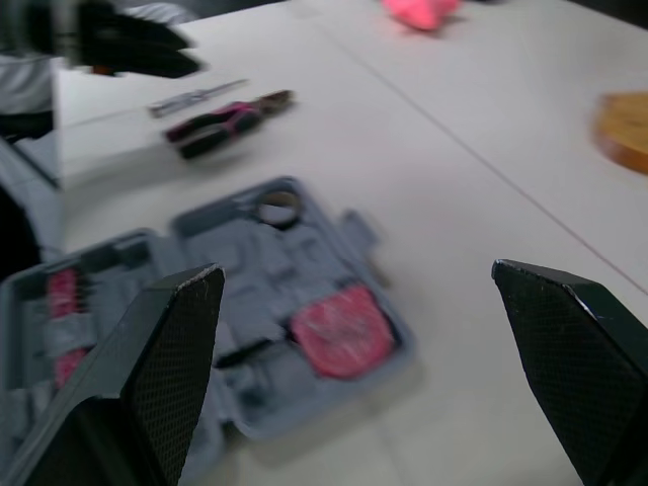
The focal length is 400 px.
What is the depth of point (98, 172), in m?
0.407
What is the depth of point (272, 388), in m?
0.244
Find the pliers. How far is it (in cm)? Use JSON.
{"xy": [206, 132], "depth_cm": 43.1}
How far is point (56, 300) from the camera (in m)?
0.285
